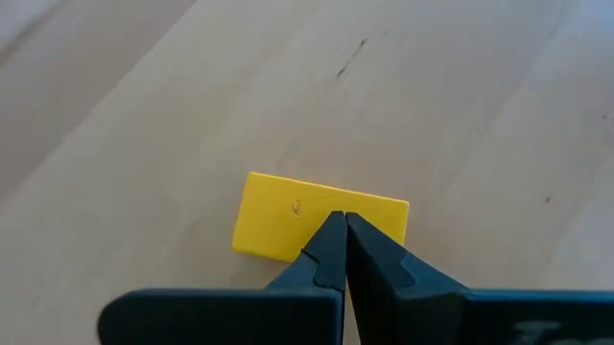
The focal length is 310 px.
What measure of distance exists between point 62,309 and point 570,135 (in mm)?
223

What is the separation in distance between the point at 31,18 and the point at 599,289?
270 mm

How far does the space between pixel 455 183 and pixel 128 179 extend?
137 millimetres

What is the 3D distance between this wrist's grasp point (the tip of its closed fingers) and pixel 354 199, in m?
0.012

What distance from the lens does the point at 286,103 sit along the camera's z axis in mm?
135

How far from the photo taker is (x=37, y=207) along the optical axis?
0.124 metres

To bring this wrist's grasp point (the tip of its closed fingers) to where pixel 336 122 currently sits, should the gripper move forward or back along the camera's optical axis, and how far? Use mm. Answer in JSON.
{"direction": "forward", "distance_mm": 24}

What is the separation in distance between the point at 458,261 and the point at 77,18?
0.647 ft

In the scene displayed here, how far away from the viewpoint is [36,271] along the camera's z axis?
12.0 cm

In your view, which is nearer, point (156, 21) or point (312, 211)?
point (312, 211)

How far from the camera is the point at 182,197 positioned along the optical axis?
0.415ft

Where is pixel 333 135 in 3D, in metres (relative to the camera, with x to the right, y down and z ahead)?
(0.010, -0.017, 0.133)

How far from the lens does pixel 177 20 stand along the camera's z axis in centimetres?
14.0

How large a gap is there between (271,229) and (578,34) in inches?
6.60

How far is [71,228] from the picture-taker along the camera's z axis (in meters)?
0.123

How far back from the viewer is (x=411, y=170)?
0.131 metres

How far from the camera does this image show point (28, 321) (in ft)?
0.383

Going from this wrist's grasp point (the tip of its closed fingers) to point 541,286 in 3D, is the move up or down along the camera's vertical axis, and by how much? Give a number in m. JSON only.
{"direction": "down", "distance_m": 0.026}

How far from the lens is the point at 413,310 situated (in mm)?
46

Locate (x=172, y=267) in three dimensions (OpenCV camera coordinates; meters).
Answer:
(-0.054, 0.037, 0.122)

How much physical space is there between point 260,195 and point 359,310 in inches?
2.14

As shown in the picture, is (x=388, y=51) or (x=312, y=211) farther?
(x=388, y=51)

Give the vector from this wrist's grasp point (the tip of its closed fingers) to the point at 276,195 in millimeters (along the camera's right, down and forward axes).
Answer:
(-22, -12, 4)

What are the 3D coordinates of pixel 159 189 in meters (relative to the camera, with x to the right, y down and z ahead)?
(-0.062, 0.006, 0.127)

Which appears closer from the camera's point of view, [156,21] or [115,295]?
[115,295]
